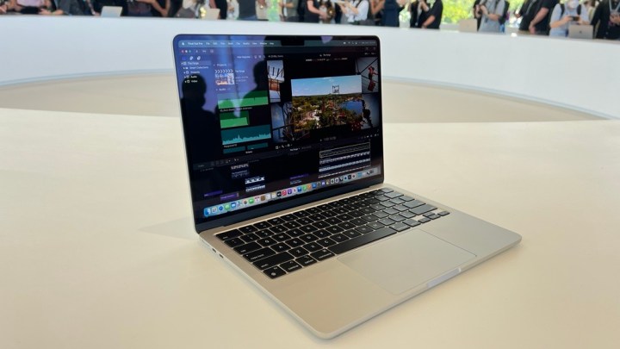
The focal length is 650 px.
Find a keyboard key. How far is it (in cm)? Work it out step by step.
Pixel: (362, 240)
Endpoints: (330, 250), (394, 230)
Size in pixels = √((394 - 330)² + (250 - 230)²) = 67 px
True size ≈ 7.2 cm
Distance from the camera = focal length · true size / size in pixels = 650 · 7.2 / 67 = 69.9 cm
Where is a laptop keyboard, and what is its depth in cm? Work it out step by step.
Pixel: (327, 229)
Endpoints: (238, 252), (448, 212)
Size in pixels = √((448 - 238)² + (252 - 212)²) = 214 px
True size ≈ 23.1 cm
Distance from the camera = focal length · true size / size in pixels = 650 · 23.1 / 214 = 70.2 cm
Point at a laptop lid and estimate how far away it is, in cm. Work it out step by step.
Pixel: (276, 121)
Endpoints: (185, 145), (380, 93)
Size in pixels = √((380 - 185)² + (145 - 93)²) = 202 px
True size ≈ 23.1 cm
Distance from the camera = focal length · true size / size in pixels = 650 · 23.1 / 202 = 74.3 cm
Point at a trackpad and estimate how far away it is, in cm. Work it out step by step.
Pixel: (406, 260)
Endpoints: (342, 262), (474, 255)
Size in pixels = √((474 - 342)² + (262 - 255)²) = 132 px
True size ≈ 13.5 cm
Distance from the camera = focal length · true size / size in pixels = 650 · 13.5 / 132 = 66.5 cm
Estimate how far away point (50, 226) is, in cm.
75.1
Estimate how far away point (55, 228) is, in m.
0.745
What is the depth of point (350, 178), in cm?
82.0
